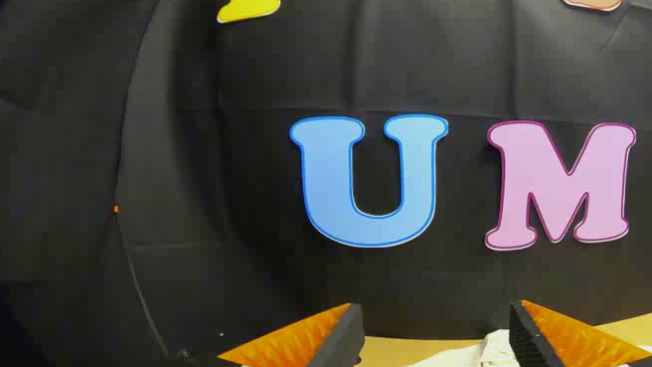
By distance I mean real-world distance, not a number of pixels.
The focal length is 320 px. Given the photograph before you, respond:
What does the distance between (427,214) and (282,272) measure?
39.7 cm

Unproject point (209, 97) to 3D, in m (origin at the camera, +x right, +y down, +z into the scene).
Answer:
(-0.312, -0.229, 0.749)

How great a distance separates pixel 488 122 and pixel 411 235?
0.310 metres

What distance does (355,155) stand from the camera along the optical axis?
656 millimetres

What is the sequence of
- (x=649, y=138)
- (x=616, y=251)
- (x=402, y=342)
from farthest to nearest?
(x=402, y=342), (x=616, y=251), (x=649, y=138)

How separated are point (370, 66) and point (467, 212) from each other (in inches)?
15.99

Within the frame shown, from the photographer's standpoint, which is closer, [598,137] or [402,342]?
[598,137]

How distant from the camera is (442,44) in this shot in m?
0.573

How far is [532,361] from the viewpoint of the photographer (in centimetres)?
8.6

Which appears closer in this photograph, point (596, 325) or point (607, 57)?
point (607, 57)

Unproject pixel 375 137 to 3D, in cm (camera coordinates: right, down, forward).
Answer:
(9.9, -10.6, 63.8)

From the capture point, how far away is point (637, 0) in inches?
14.67

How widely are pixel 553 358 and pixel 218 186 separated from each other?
782 mm

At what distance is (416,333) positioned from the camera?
0.700 metres

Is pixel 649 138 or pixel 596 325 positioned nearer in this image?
pixel 649 138

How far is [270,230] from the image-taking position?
755 mm

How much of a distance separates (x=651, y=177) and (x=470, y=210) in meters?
0.455

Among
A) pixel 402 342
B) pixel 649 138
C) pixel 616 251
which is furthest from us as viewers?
pixel 402 342

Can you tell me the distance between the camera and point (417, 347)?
67.6 centimetres

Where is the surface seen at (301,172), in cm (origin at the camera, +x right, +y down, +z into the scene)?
(-5.5, -2.6, 70.2)

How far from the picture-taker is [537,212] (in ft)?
1.786

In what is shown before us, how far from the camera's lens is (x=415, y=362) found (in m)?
0.613

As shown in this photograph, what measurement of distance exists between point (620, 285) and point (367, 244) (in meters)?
0.648
